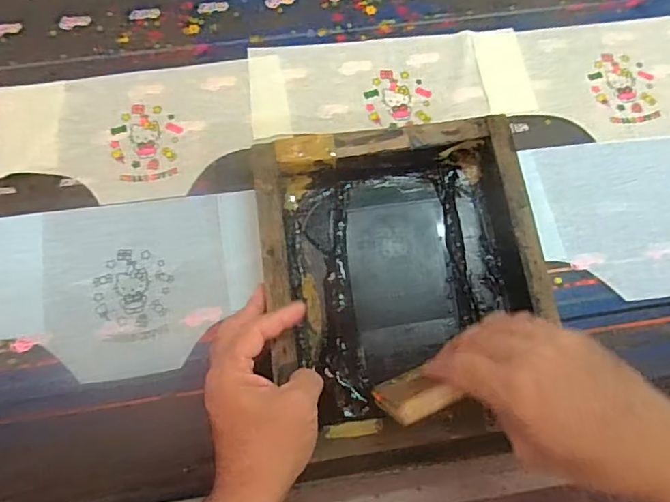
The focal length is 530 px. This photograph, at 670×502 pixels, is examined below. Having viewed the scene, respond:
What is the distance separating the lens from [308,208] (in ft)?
1.711

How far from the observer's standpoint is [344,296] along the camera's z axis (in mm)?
500

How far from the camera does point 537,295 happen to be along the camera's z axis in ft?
1.514

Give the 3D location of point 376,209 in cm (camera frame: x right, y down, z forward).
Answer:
(4.2, -4.2, 52.6)

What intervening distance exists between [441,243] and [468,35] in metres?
0.256

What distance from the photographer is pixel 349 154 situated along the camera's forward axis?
0.505m

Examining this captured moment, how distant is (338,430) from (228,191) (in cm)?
25.3

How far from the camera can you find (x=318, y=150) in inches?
19.59

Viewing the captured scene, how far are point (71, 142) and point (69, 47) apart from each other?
12.4 cm

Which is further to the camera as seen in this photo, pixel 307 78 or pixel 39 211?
pixel 307 78

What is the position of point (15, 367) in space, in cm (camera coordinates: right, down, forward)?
(-29.1, 10.6, 47.9)

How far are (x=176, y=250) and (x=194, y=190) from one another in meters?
0.064

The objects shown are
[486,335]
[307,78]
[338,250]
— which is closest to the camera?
[486,335]

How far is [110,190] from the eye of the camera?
20.86 inches

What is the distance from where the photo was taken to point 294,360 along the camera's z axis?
0.439 m

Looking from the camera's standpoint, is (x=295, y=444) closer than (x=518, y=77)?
Yes

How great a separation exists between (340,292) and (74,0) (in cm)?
46.2

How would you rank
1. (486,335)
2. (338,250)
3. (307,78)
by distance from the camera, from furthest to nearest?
(307,78) → (338,250) → (486,335)

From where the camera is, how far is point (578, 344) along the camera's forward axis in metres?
0.339

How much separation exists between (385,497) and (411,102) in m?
0.394

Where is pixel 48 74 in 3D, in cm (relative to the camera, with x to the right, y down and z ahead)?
(-31.5, -19.5, 57.8)

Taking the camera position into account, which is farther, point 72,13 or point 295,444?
point 72,13

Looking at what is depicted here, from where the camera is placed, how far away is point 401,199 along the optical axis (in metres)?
0.531
